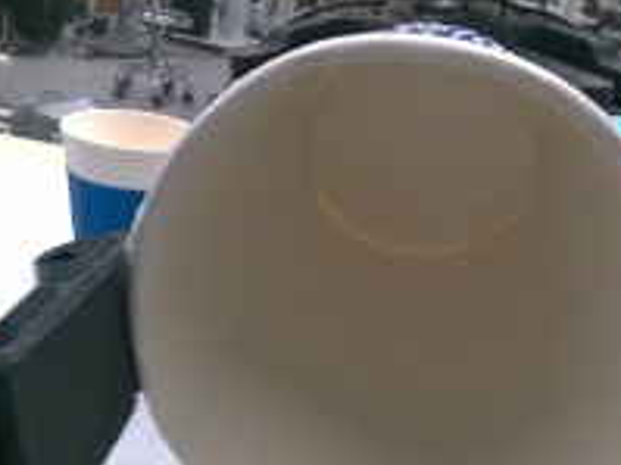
Given 80 centimetres, is the point at <4, 276> nearer the camera than that? -> yes
How far does the camera sit from the point at <176, 201>? I need it in centimetres. -> 9.8
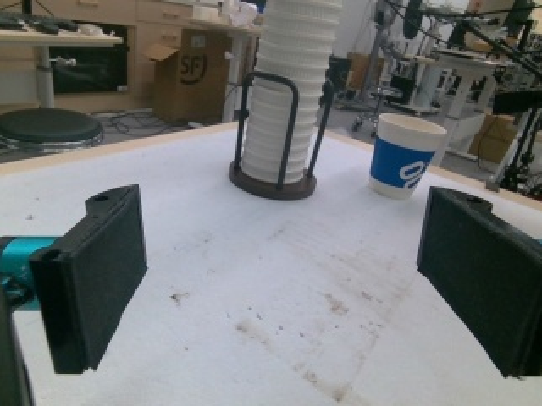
Given 20 centimetres, is the point at <331, 178> nearer the camera than that? -> no
How far does the camera sit from the point at <348, 261>? I need it in centimetres. -> 33.0
